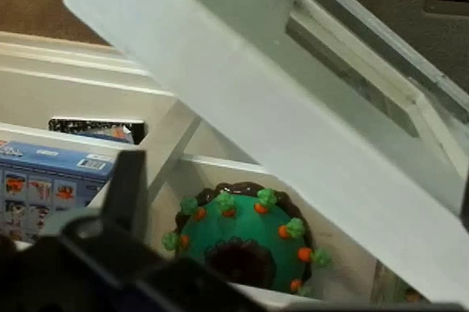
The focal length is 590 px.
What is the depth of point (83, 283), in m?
0.111
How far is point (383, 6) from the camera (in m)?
1.087
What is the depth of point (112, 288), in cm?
9.7
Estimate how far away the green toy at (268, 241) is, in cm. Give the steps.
Actual span ≈ 19.3 cm
Opposite edges: (183, 202), (321, 266)
Span in the image = √((321 − 183)² + (266 − 202)²) = 152 px
Depth = focal length × actual span ÷ span in the image = 590 × 19.3 ÷ 152 = 74.9 cm
